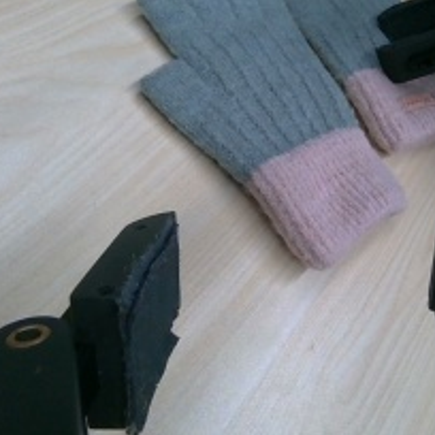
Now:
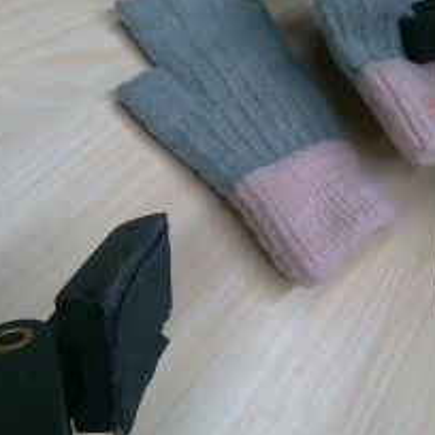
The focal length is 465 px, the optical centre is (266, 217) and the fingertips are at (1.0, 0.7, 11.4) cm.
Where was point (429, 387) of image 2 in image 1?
[434, 365]
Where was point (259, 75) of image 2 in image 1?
[274, 66]
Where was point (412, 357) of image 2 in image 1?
[419, 336]
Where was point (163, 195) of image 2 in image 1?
[183, 182]
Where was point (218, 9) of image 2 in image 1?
[235, 0]
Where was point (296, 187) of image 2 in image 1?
[309, 175]
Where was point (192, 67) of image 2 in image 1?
[211, 58]
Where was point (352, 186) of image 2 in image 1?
[364, 173]
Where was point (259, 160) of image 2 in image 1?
[274, 149]
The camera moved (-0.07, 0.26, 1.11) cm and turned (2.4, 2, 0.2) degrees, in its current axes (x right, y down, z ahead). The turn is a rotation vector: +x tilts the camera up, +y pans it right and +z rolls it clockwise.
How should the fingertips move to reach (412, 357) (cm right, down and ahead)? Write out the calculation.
Match in image 1: (419, 336)
Lens distortion: small
With the camera's turn undone = (419, 336) rotated by (-2.4, -2, -0.2) degrees = (403, 355)
Shift in x = 403 - 412 = -9 px, too small to triangulate
Depth ≈ 21.7 cm
Right of the camera = (x - centre x) × depth / focal length = (412 - 266) × 21.7 / 465 = 6.8 cm
Down from the camera = (y - centre y) × depth / focal length = (357 - 217) × 21.7 / 465 = 6.5 cm
Offset = (right, down, depth) - fingertips = (6.8, 6.5, 21.7) - (1.0, 0.7, 11.4) = (5.8, 5.8, 10.3) cm
Between the fingers? no
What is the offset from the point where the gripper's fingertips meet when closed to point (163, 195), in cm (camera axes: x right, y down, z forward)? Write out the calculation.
Match in image 1: (183, 182)
Lens distortion: small
With the camera's turn undone = (183, 182) rotated by (-2.4, -2, -0.2) degrees = (166, 202)
Shift in y = 202 - 195 = 7 px, too small to triangulate
Depth ≈ 18.9 cm
Right of the camera = (x - centre x) × depth / focal length = (163 - 266) × 18.9 / 465 = -4.2 cm
Down from the camera = (y - centre y) × depth / focal length = (195 - 217) × 18.9 / 465 = -0.9 cm
Offset = (right, down, depth) - fingertips = (-4.2, -0.9, 18.9) - (1.0, 0.7, 11.4) = (-5.2, -1.6, 7.5) cm
Between the fingers? no
